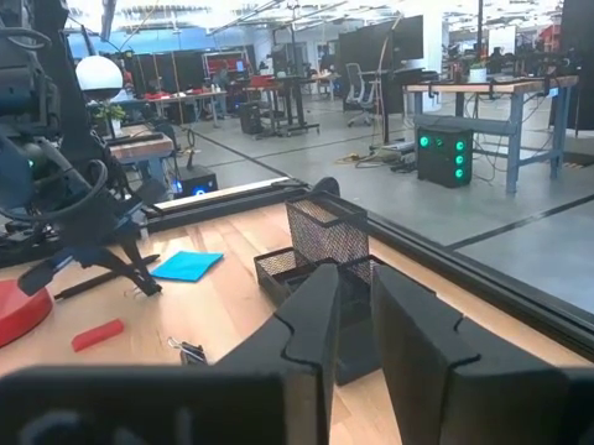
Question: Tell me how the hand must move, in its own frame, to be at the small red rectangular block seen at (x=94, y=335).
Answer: left: 24.9cm / down: 20.6cm / forward: 25.4cm

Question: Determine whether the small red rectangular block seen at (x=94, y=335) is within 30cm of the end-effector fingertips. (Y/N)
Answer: N

